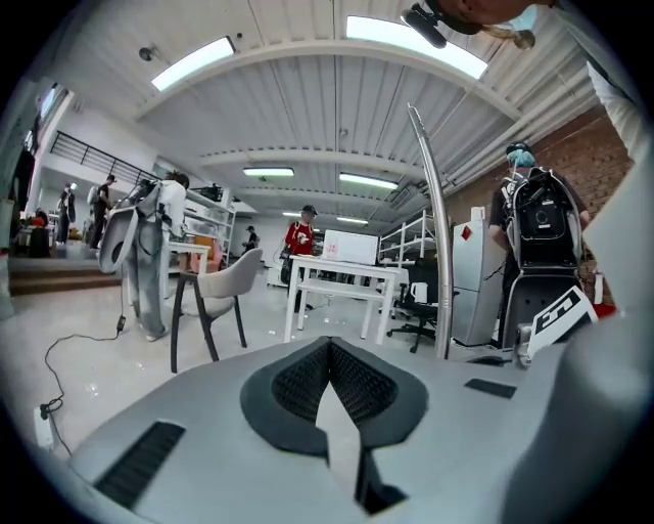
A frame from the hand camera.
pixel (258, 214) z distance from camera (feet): 17
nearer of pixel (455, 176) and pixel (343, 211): pixel (455, 176)
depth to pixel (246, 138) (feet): 8
